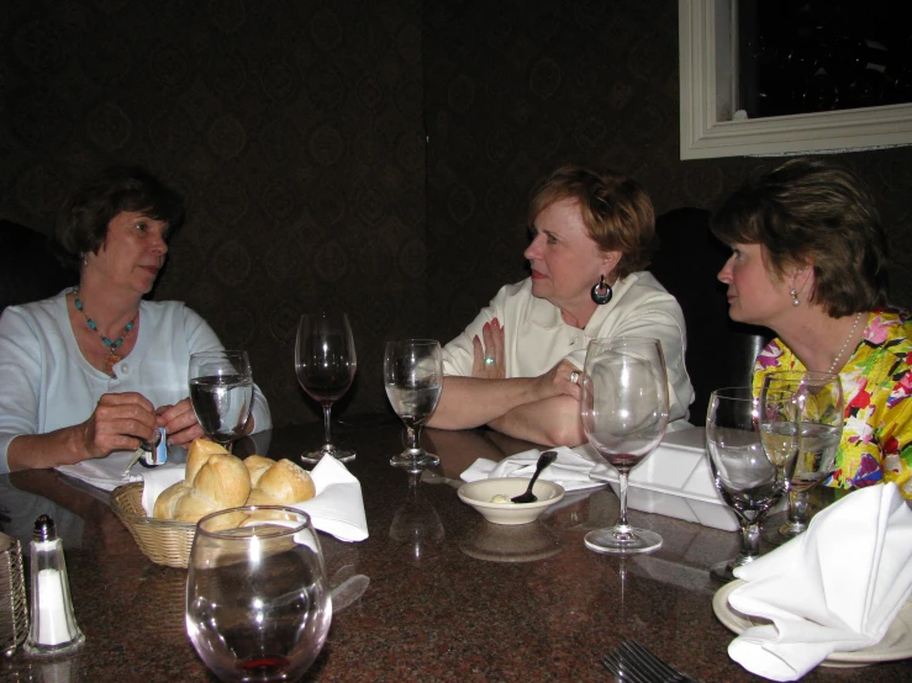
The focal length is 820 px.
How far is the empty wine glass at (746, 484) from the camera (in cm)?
87.7
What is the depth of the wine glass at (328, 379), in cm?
147.4
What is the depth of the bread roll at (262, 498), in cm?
95.5
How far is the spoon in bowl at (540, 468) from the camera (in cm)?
111.7
